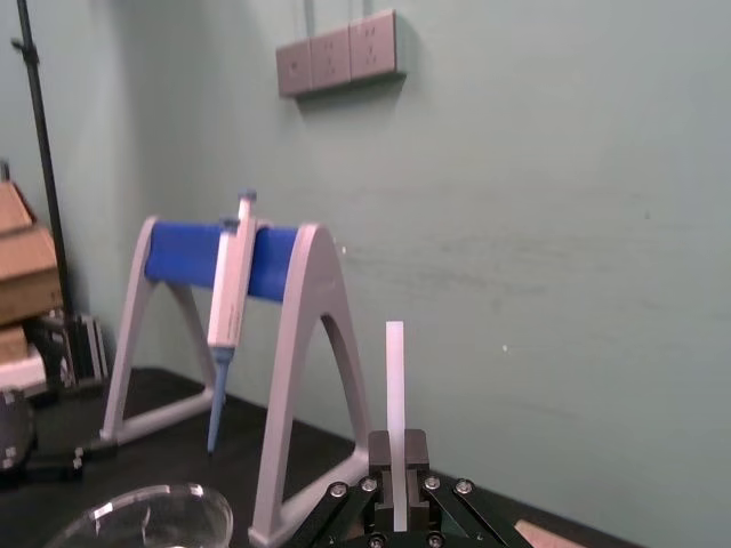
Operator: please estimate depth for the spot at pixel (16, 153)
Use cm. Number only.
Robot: 175.6
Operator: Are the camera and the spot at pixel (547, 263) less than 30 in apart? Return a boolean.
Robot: True
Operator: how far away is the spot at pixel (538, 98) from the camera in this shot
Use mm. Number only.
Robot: 609
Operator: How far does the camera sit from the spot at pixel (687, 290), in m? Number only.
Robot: 0.547
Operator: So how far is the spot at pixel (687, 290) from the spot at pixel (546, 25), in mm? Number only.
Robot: 385
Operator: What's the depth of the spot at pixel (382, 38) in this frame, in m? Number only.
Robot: 0.689
